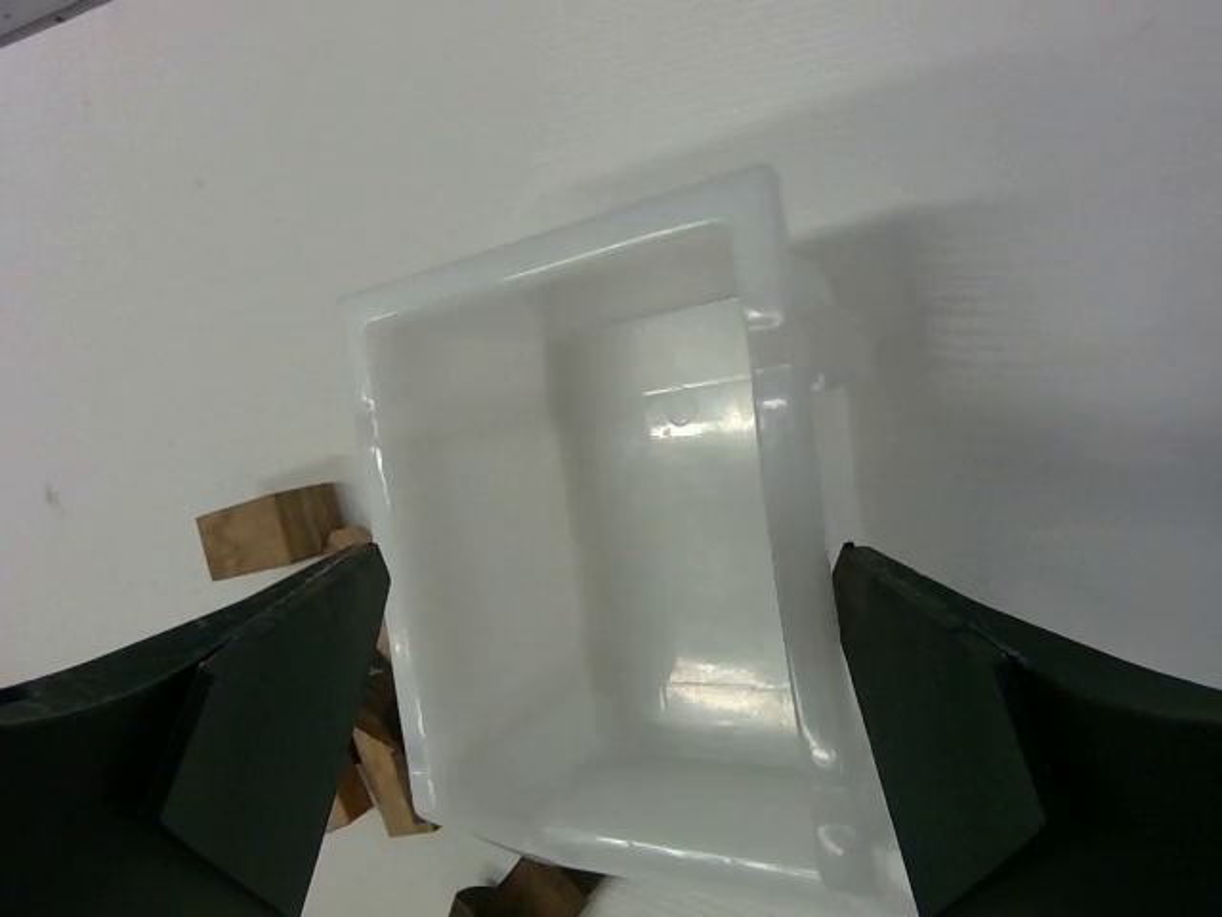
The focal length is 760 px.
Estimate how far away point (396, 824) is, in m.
0.311
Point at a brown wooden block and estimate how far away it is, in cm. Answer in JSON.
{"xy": [277, 530], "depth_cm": 30.3}
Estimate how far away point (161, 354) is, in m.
0.378
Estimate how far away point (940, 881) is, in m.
0.100
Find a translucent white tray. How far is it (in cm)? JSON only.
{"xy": [592, 402], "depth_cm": 25.2}
